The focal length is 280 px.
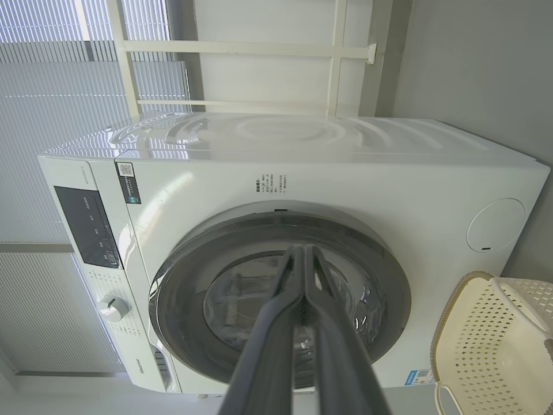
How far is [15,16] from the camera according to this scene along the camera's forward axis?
103.5 centimetres

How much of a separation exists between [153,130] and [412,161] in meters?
0.470

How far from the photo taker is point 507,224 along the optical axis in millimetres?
446

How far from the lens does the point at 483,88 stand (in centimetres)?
58.3

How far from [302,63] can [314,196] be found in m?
0.828

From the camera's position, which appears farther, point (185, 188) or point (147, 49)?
point (147, 49)

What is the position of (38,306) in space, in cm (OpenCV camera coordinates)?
(-139.2, 57.9, 169.1)

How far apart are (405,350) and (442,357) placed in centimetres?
8.2

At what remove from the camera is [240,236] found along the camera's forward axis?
1.339ft

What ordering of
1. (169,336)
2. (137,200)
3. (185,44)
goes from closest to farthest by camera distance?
(137,200) < (169,336) < (185,44)

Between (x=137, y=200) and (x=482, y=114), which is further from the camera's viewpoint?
(x=482, y=114)

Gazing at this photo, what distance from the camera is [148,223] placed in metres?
0.457

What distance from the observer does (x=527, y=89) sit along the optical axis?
46.9 cm

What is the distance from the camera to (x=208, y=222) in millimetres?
436

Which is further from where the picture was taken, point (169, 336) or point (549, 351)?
point (169, 336)

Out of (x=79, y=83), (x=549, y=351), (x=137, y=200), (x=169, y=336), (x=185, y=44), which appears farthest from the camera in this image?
(x=79, y=83)

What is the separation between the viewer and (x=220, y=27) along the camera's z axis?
41.57 inches

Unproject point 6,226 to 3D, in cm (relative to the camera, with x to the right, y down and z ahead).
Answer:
(-135.3, 9.4, 144.8)

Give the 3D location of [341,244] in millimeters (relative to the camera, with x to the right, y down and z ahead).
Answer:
(96, 55, 412)

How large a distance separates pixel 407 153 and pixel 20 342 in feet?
8.267

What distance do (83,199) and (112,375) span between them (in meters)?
2.137

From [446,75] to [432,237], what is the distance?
0.520 m

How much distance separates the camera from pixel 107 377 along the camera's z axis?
201.1cm
